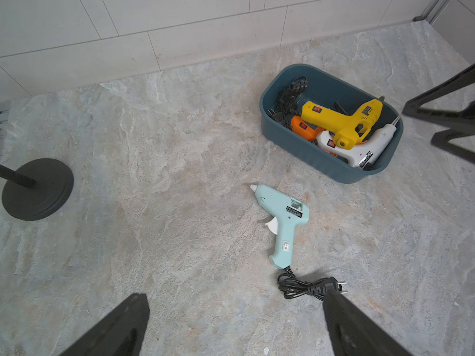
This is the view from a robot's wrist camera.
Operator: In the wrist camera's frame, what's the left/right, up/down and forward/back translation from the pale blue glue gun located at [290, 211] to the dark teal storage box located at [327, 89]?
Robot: Right 9.9 centimetres, up 22.7 centimetres and forward 8.0 centimetres
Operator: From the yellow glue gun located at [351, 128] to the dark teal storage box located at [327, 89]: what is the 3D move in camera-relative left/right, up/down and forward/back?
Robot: Left 1.2 centimetres, up 9.2 centimetres and forward 6.4 centimetres
